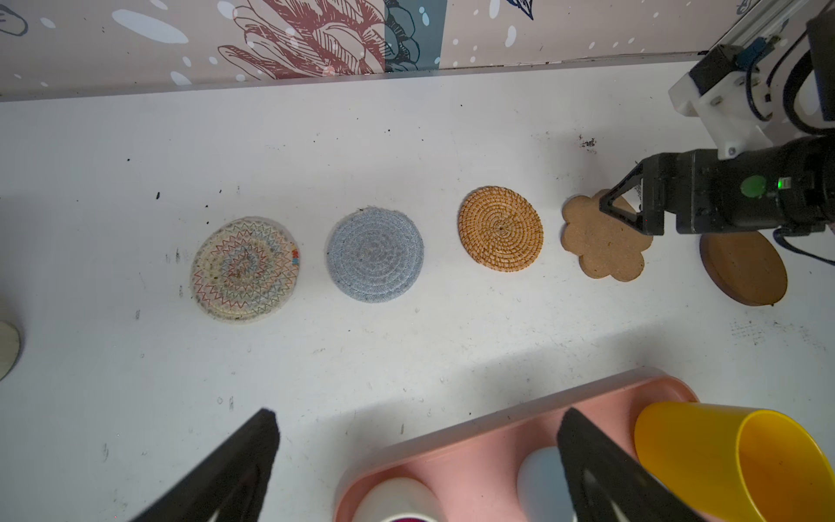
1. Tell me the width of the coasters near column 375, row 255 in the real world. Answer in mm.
109 mm
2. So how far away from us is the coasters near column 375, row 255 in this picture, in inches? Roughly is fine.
13 in
